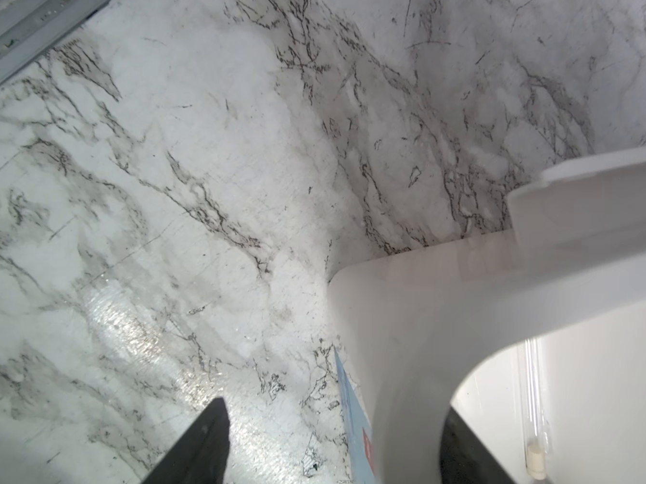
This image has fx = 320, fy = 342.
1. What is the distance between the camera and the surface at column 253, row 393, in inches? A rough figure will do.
9 inches
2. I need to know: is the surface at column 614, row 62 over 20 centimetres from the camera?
yep
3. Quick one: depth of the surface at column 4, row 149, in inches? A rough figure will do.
8 inches
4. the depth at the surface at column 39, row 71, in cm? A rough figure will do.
19 centimetres
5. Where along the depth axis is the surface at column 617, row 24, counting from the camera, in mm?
282 millimetres
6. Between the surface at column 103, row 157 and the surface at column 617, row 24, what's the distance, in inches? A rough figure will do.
17 inches
